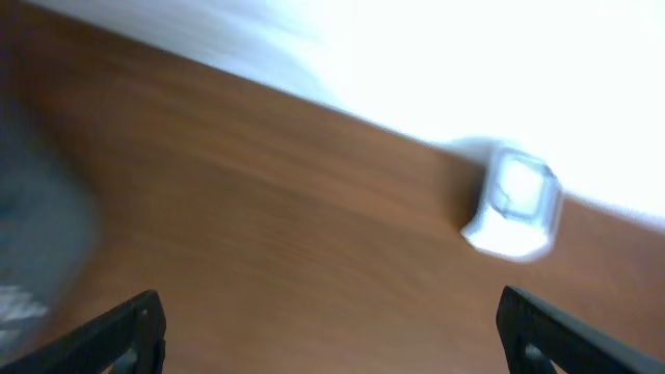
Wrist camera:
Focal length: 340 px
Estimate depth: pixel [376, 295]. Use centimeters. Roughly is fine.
43 cm
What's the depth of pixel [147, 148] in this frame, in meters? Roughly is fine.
0.45 m
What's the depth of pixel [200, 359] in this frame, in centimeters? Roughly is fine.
37 cm
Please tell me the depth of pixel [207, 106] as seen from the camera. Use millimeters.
494 mm
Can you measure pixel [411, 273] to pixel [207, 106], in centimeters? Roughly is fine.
37 cm
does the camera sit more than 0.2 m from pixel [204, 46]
Yes
